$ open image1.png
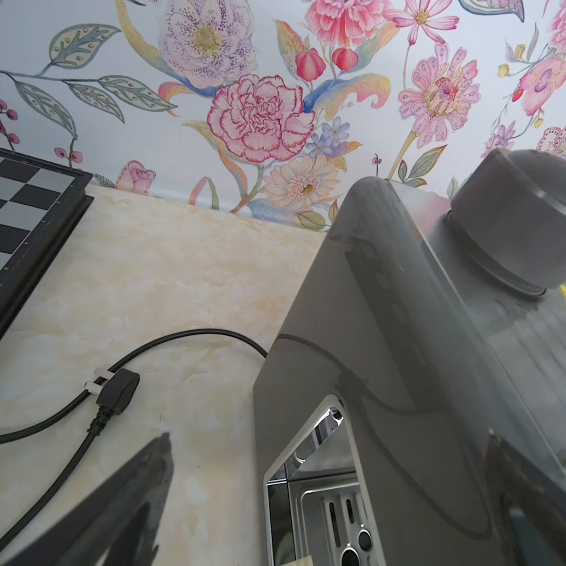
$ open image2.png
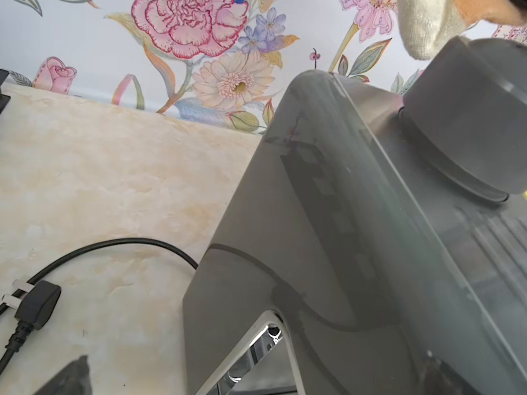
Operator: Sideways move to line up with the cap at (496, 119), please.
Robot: right 3.8 in
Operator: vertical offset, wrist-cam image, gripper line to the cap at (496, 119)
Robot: up 2.0 in
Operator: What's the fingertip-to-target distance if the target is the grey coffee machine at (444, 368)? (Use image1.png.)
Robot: approx. 1.9 in
